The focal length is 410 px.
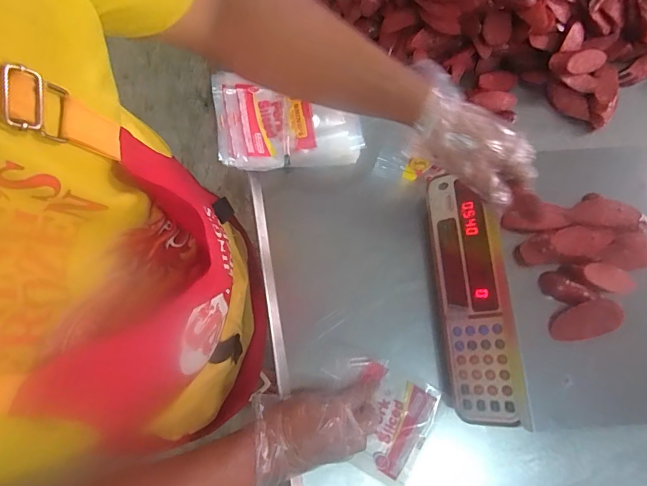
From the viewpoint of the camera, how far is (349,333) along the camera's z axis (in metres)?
0.635

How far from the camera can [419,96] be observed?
0.435 metres

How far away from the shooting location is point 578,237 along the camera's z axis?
1.672 ft

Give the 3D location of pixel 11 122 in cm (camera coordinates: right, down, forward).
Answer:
(-15.8, -6.1, 20.7)

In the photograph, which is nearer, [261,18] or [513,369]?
[261,18]

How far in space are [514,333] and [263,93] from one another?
511 mm

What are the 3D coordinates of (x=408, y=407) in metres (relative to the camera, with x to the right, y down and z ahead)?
(0.122, 0.237, 0.586)

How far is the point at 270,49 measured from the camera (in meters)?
0.430

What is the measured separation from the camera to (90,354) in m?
0.285

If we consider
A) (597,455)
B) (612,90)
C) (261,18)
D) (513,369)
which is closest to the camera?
(261,18)

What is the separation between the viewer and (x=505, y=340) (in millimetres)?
526

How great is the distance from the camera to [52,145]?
23.1cm

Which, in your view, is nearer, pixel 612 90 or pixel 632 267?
pixel 632 267

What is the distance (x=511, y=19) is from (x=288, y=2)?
41.0 centimetres

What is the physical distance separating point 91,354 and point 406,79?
38.9 centimetres

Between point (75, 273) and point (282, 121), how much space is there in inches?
17.83

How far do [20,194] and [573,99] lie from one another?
0.765 m

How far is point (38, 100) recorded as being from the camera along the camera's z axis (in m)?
0.218

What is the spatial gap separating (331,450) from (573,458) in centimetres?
39.9

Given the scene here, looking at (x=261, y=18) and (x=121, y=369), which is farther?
(x=261, y=18)

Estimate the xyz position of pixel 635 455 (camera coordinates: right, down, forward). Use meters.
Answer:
(0.451, 0.307, 0.591)

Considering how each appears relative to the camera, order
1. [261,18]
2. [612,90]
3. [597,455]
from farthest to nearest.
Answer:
[612,90] > [597,455] > [261,18]

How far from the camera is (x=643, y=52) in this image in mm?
681
